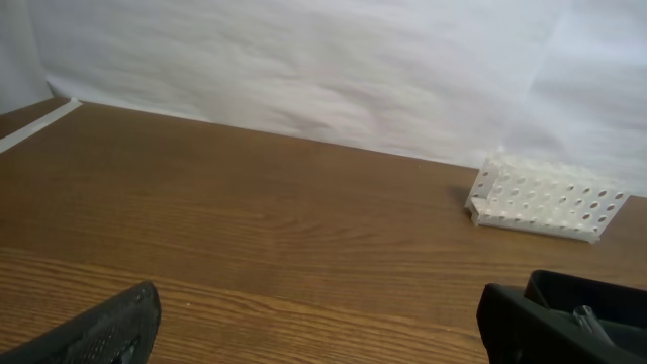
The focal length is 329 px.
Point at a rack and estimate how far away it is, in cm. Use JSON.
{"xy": [547, 197], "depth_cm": 44.2}
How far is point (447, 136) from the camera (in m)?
0.611
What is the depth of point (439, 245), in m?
0.411
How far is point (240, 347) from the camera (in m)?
0.262
